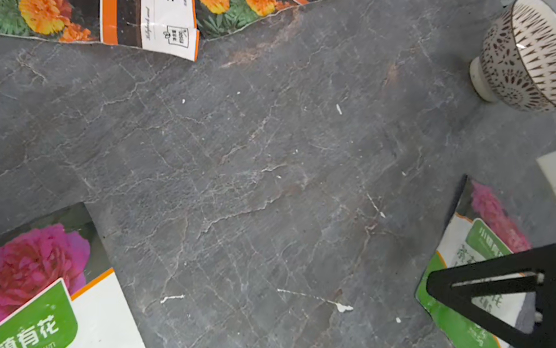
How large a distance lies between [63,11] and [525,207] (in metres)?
0.479

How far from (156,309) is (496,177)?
0.382m

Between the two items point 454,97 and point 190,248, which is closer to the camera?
point 190,248

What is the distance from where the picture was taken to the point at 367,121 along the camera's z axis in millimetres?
363

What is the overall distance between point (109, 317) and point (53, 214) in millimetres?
62

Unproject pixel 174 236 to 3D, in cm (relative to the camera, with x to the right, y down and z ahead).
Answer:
(-6.6, 3.7, 23.1)

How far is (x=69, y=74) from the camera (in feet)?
0.697

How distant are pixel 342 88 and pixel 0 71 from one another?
26.7 cm

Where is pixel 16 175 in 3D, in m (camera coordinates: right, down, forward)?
(-0.144, 0.001, 0.183)

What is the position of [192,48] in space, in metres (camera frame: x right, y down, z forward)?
(-0.062, -0.083, 0.263)

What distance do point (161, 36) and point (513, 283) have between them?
0.298 metres

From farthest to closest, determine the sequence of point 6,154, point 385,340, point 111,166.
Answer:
point 385,340 → point 111,166 → point 6,154

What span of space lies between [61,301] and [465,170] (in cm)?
38.7

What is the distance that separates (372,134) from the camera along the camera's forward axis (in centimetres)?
36.3

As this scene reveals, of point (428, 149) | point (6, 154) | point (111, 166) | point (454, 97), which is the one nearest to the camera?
point (6, 154)

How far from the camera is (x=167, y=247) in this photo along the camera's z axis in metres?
0.227

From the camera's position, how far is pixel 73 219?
19.4 centimetres

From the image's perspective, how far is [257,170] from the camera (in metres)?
0.281

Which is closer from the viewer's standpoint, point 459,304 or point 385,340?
point 459,304

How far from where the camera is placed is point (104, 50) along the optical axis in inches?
9.04

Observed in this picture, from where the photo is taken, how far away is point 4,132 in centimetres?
18.3

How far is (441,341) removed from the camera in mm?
351

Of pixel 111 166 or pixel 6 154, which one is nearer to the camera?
pixel 6 154
